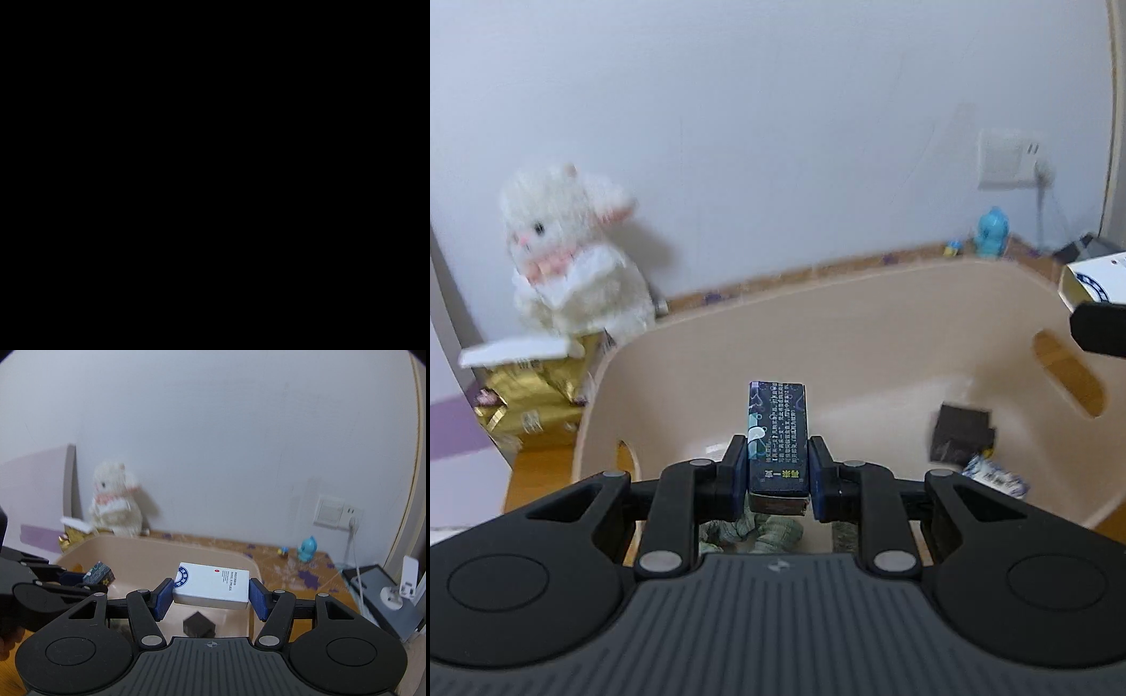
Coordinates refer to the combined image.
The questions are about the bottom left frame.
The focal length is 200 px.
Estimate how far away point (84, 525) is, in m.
0.394
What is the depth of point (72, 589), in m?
0.150
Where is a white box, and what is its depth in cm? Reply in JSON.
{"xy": [213, 585], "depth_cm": 13.6}
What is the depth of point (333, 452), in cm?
44.2
